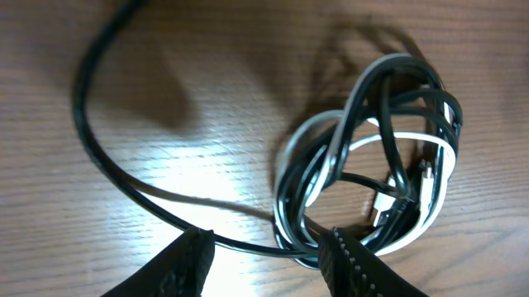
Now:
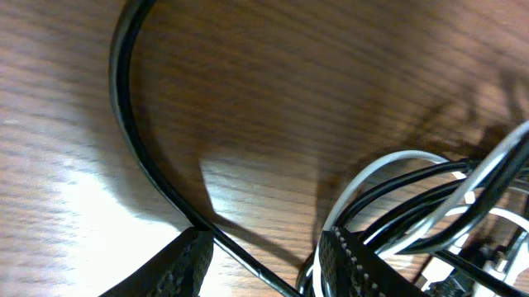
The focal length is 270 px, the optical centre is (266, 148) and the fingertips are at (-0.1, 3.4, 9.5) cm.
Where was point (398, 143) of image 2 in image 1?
[306, 106]
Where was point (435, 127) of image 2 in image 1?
[325, 85]
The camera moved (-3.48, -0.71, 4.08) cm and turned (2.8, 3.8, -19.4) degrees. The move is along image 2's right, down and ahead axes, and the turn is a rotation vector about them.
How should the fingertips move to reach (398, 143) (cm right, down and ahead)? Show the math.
Same point in image 1: (306, 106)
Lens distortion: small
Corrected for the turn = (306, 106) rotated by (-2.8, -3.8, 19.4) degrees = (297, 132)
Parallax in x = 297 - 398 = -101 px
Pixels from centre = 297 - 266 = 31 px
Depth = (focal length * move right - pixels from centre * move ahead) / parallax = (270 * (-3.48) - 31 * 4.08) / (-101) = (-939.6 - 126.48) / (-101) = -1066.08 / (-101) = 10.6 cm
Right of the camera = (x - centre x) * depth / focal length = (398 - 266) * 10.6 / 270 = 5.2 cm
Down from the camera = (y - centre y) * depth / focal length = (143 - 148) * 10.6 / 270 = -0.2 cm
From the fingertips = (right, down, depth) - fingertips = (5.2, -0.2, 10.6) - (-0.1, 3.4, 9.5) = (5.3, -3.6, 1.1) cm
Between the fingers? no
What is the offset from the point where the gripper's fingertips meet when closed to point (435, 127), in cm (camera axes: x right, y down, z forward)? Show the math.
Same point in image 1: (325, 85)
Lens distortion: small
Corrected for the turn = (325, 85) rotated by (-2.8, -3.8, 19.4) degrees = (321, 119)
Parallax in x = 321 - 435 = -114 px
Pixels from centre = 321 - 266 = 55 px
Depth = (focal length * move right - pixels from centre * move ahead) / parallax = (270 * (-3.48) - 55 * 4.08) / (-114) = (-939.6 - 224.4) / (-114) = -1164 / (-114) = 10.2 cm
Right of the camera = (x - centre x) * depth / focal length = (435 - 266) * 10.2 / 270 = 6.4 cm
Down from the camera = (y - centre y) * depth / focal length = (127 - 148) * 10.2 / 270 = -0.8 cm
From the fingertips = (right, down, depth) - fingertips = (6.4, -0.8, 10.2) - (-0.1, 3.4, 9.5) = (6.5, -4.2, 0.7) cm
Between the fingers? no
